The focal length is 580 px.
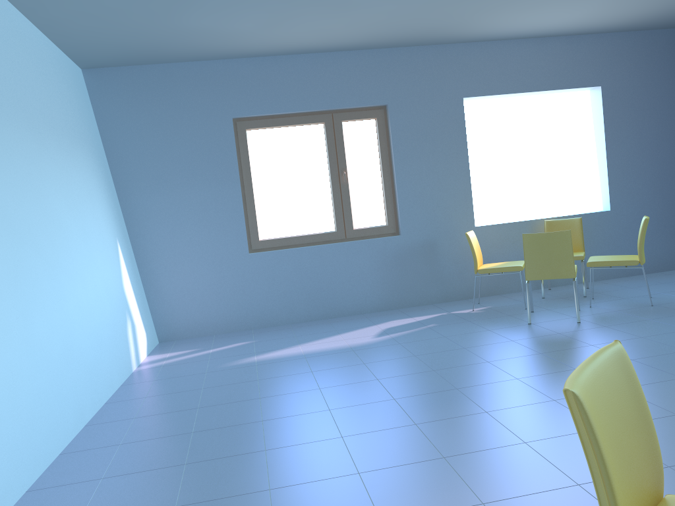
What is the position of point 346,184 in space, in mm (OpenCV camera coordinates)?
(86, -662, 5616)

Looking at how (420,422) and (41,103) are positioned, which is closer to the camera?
(420,422)

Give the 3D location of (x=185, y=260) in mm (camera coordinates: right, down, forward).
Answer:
(-1393, 70, 5360)

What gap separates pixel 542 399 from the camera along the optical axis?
2882 mm

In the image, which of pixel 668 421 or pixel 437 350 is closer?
pixel 668 421

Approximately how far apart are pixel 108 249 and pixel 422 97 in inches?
125

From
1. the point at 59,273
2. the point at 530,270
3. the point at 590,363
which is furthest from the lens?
the point at 530,270

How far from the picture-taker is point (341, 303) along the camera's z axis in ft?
18.5

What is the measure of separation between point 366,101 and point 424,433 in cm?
369

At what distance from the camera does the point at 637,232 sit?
609cm

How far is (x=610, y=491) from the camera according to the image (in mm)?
973

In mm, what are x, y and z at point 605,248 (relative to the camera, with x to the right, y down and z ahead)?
(2769, -44, 6040)

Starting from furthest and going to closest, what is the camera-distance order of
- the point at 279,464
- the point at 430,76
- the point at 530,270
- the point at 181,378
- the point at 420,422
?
the point at 430,76 > the point at 530,270 > the point at 181,378 > the point at 420,422 > the point at 279,464

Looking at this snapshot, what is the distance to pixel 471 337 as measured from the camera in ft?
14.1

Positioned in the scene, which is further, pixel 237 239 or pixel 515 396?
pixel 237 239

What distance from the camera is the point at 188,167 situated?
5318 millimetres

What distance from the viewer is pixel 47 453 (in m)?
2.73

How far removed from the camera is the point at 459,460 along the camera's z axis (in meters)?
2.32

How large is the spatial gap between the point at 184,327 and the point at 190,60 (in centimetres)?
242

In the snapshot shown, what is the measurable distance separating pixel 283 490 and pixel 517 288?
4228mm

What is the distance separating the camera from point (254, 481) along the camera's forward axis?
7.68 ft

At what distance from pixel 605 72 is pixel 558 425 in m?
4.60

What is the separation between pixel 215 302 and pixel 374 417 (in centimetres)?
288
